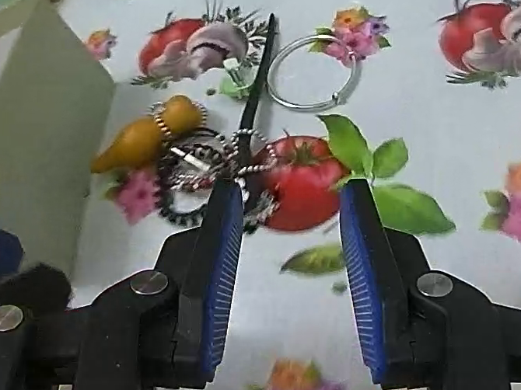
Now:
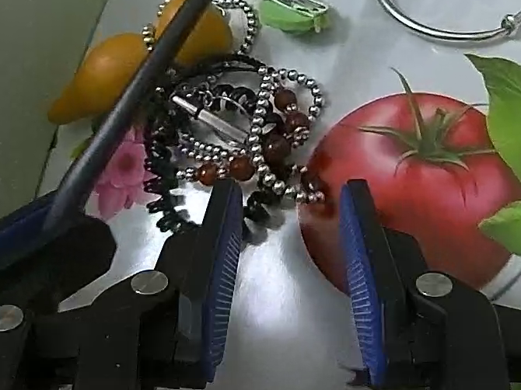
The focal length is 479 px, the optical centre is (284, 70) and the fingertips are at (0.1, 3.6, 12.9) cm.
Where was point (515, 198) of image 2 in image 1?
[345, 174]
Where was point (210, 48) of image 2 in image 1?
[188, 122]
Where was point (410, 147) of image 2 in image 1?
[292, 160]
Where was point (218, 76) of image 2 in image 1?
[193, 138]
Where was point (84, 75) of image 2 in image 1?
[119, 142]
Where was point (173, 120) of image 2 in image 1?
[170, 164]
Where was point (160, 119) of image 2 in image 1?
[162, 163]
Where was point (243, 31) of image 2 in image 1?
[203, 114]
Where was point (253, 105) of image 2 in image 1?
[213, 153]
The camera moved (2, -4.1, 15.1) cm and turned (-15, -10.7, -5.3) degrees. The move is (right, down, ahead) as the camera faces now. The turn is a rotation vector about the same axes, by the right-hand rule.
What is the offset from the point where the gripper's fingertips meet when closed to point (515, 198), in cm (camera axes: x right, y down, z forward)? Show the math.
Same point in image 1: (345, 174)
Lens distortion: significant, but it mostly cancels in the depth
Without the rotation = (345, 174) rotated by (15, 10.7, 5.3) degrees = (433, 58)
Parallax in y = 58 - 198 = -140 px
Pixels from centre = 58 - 70 = -12 px
Depth = (focal length * move down - pixels from centre * move ahead) / parallax = (479 * (-4.1) - (-12) * 15.1) / (-140) = (-1963.9 - (-181.2)) / (-140) = -1782.7 / (-140) = 12.7 cm
Right of the camera ≈ 6.9 cm
Down from the camera ≈ 3.8 cm
Offset = (right, down, depth) - fingertips = (6.9, 3.8, 12.7) - (0.1, 3.6, 12.9) = (6.8, 0.2, -0.2) cm
Between the fingers? no
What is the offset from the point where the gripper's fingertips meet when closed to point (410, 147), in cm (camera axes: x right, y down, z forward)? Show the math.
Same point in image 1: (292, 160)
Lens distortion: small
Without the rotation = (292, 160) rotated by (15, 10.7, 5.3) degrees = (380, 38)
Parallax in y = 38 - 147 = -109 px
Pixels from centre = 38 - 70 = -32 px
Depth = (focal length * move down - pixels from centre * move ahead) / parallax = (479 * (-4.1) - (-32) * 15.1) / (-109) = (-1963.9 - (-483.2)) / (-109) = -1480.7 / (-109) = 13.6 cm
Right of the camera ≈ 3.7 cm
Down from the camera ≈ 2.3 cm
Offset = (right, down, depth) - fingertips = (3.7, 2.3, 13.6) - (0.1, 3.6, 12.9) = (3.6, -1.3, 0.7) cm
Between the fingers? maybe
